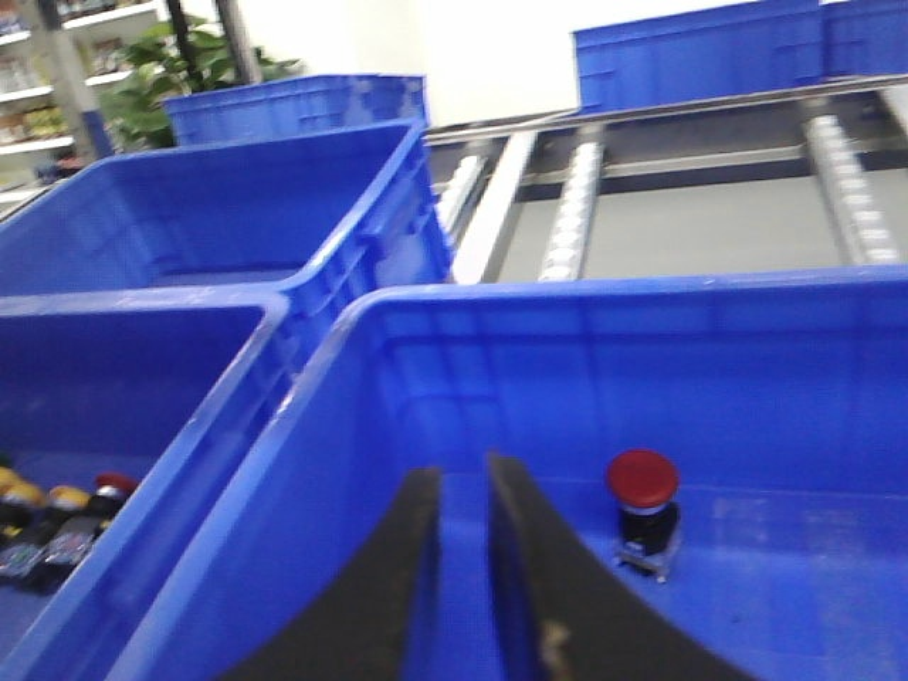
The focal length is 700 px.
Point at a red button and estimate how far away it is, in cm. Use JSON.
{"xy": [641, 475], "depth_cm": 38.9}
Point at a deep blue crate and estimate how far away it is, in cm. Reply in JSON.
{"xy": [745, 48], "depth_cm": 128.6}
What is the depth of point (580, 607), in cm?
7.2
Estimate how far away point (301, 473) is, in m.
0.357
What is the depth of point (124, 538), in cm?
31.6
